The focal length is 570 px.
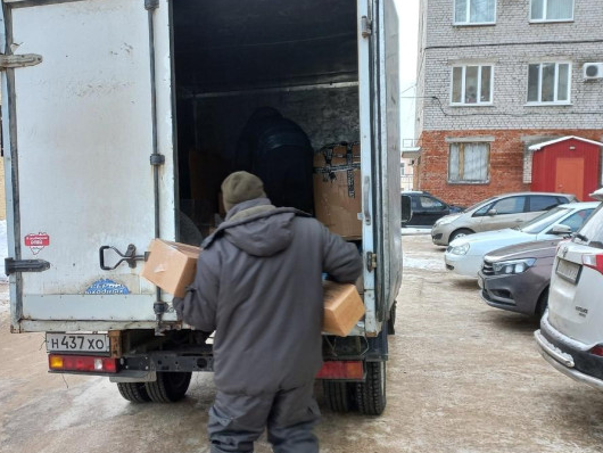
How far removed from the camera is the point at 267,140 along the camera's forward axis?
5.82m

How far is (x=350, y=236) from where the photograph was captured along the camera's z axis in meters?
5.79

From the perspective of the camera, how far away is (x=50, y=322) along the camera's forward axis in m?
3.51

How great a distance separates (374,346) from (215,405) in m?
1.29

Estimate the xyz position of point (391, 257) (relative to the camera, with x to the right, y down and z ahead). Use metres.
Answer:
(0.63, 0.22, 4.06)

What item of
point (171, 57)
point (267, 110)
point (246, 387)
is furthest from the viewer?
point (267, 110)

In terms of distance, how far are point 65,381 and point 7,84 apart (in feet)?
9.22

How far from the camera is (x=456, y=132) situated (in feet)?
77.9

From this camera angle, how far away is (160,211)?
3.38 m

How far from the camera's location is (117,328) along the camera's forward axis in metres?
3.44

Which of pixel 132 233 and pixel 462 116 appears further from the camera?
pixel 462 116

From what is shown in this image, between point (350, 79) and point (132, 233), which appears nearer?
point (132, 233)

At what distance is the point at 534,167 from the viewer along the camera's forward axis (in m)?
23.2

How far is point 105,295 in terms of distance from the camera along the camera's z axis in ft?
11.3

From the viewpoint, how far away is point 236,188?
9.28 ft

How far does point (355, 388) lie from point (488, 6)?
22.8 m

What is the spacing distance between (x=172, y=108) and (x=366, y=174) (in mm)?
1224

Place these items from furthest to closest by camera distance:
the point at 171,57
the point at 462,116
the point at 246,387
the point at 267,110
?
the point at 462,116 > the point at 267,110 > the point at 171,57 > the point at 246,387

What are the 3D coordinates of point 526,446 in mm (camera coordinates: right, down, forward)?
(1426, 1401, 3725)

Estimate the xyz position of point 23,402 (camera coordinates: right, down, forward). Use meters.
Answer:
(-2.30, 1.45, 4.60)

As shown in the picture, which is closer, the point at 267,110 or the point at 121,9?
the point at 121,9

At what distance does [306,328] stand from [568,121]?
23641 millimetres

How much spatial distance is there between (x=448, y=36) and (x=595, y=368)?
72.4ft
